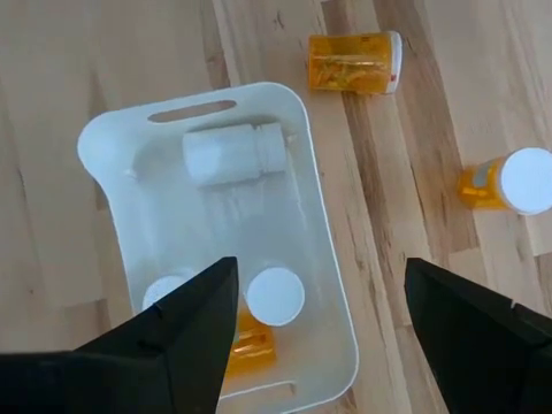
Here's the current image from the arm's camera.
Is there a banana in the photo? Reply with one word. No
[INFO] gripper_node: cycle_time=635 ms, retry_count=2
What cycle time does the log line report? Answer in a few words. 635 ms
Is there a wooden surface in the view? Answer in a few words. Yes, there is.
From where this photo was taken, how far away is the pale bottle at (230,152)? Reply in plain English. Along the camera's viewing axis, the pale bottle at (230,152) is 27 centimeters out.
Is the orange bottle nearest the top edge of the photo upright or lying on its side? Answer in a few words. Lying on its side
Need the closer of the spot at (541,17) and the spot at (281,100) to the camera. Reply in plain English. Between the spot at (541,17) and the spot at (281,100), the one that comes first in depth is the spot at (281,100).
